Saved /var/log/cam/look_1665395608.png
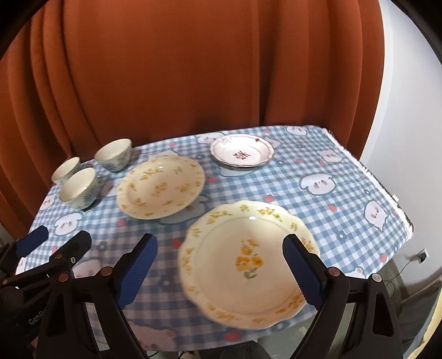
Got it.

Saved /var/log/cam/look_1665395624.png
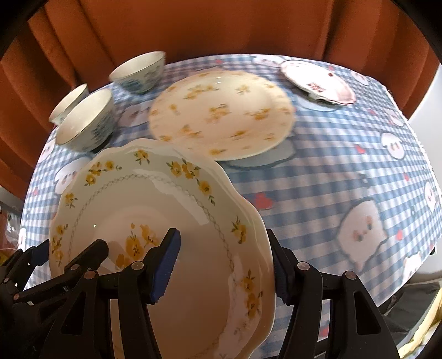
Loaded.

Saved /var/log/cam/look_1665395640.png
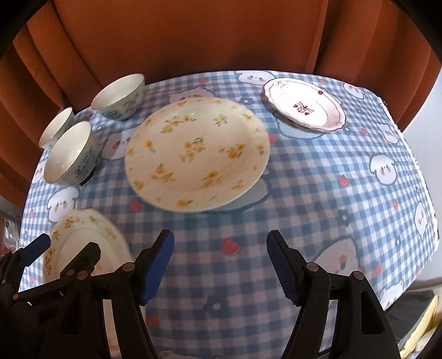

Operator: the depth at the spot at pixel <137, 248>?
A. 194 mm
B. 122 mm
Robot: A.
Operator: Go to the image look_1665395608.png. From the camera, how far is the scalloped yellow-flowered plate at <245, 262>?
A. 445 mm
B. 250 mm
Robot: B.
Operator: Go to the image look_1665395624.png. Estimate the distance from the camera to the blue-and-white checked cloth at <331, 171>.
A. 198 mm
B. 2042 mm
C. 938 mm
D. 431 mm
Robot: A.
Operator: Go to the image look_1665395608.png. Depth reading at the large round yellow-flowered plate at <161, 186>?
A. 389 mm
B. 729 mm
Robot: A.
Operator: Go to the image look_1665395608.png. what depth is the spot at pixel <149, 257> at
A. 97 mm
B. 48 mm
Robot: A.
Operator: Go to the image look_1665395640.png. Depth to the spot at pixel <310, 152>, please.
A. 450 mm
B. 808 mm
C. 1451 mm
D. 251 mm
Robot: D.
